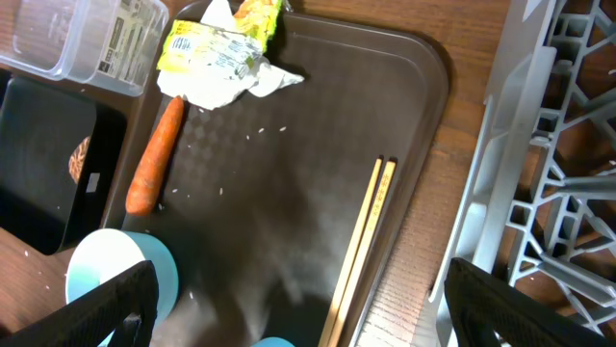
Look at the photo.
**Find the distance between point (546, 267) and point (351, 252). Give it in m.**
0.135 meters

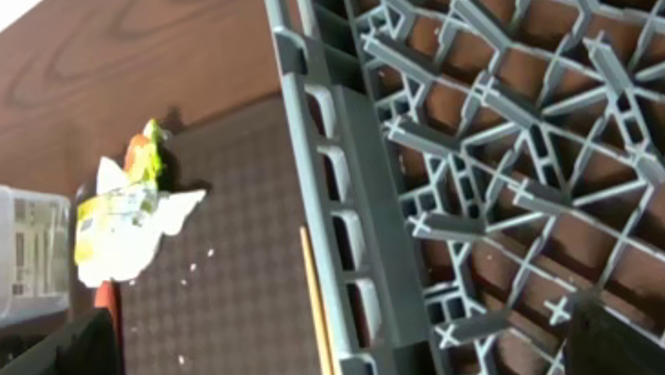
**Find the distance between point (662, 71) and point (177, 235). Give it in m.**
0.386 meters

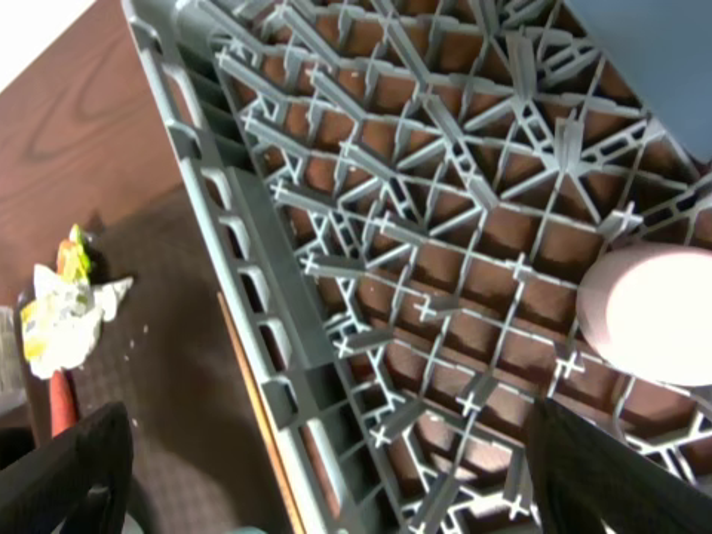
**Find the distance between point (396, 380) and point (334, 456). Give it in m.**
0.074 meters

